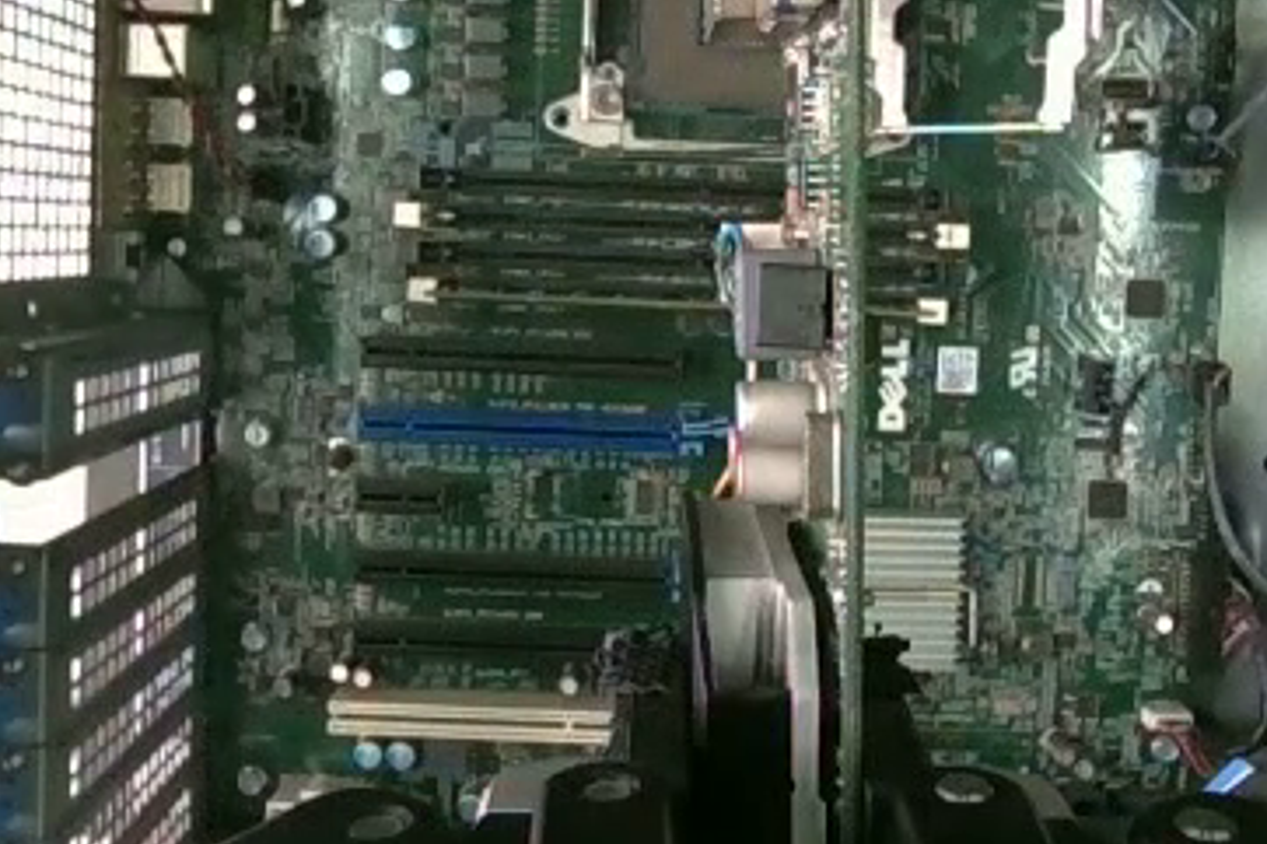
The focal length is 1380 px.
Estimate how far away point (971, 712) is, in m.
0.397
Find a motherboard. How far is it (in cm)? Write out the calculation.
Position in the image: (488, 197)
Opposite edges: (155, 250), (1219, 250)
Apparent size = 1219 - 155 = 1064 px
Real size ≈ 29.9 cm
Distance from the camera = focal length * real size / apparent size = 1380 * 29.9 / 1064 = 38.8 cm
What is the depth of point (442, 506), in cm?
39.0
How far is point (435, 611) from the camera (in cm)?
39.4
